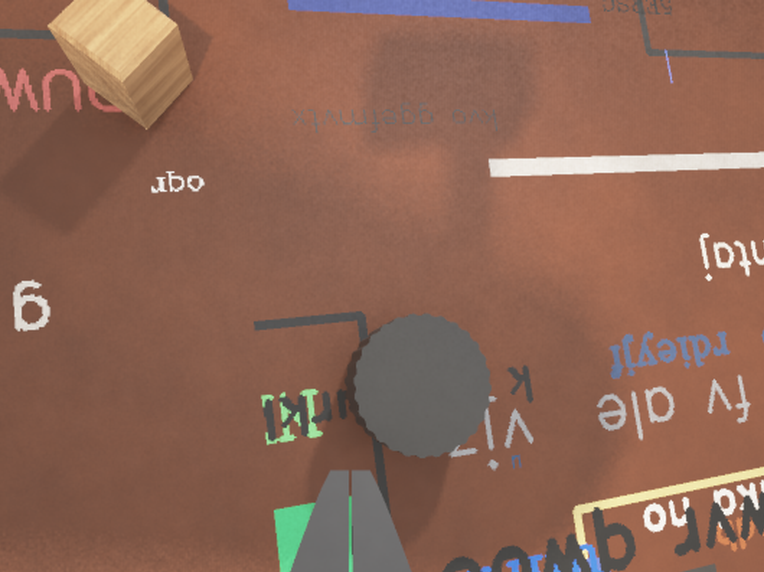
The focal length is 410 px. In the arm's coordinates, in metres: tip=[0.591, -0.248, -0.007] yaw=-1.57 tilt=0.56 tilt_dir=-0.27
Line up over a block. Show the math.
Block: at (126, 54)
Spot straight below the gripper: (327, 453)
Gap right in the image: about -0.067 m
Gap up in the image: about 0.130 m
Image right, in the arm's axes = (cos(yaw), sin(yaw)) = (cos(-1.57), sin(-1.57)) = (0.001, -1.000)
Image up, in the arm's axes = (-sin(yaw), cos(yaw)) = (1.000, 0.001)
Move = gap right * image right + gap up * image up = -0.067 * (0.001, -1.000) + 0.130 * (1.000, 0.001) = (0.130, 0.067) m
New position = tip + move = (0.591, -0.248) + (0.130, 0.067) = (0.721, -0.181) m
Length of the move = sqrt(0.130^2 + 0.067^2) = 0.146 m
Lined up before the move (within 0.02 m)? 0.146 >= 0.02, so no
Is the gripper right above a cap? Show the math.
Cap: at (418, 385)
Spot straight below the gripper: (327, 453)
Gap right in the image: about 0.030 m
Gap up in the image: about 0.025 m
Image right, in the arm's axes = (cos(yaw), sin(yaw)) = (cos(-1.57), sin(-1.57)) = (0.001, -1.000)
Image up, in the arm's axes = (-sin(yaw), cos(yaw)) = (1.000, 0.001)
Move = gap right * image right + gap up * image up = 0.030 * (0.001, -1.000) + 0.025 * (1.000, 0.001) = (0.025, -0.030) m
New position = tip + move = (0.591, -0.248) + (0.025, -0.030) = (0.616, -0.278) m
Length of the move = sqrt(0.025^2 + (-0.030)^2) = 0.039 m
Lined up (within 0.02 m)? 0.039 >= 0.02, so no
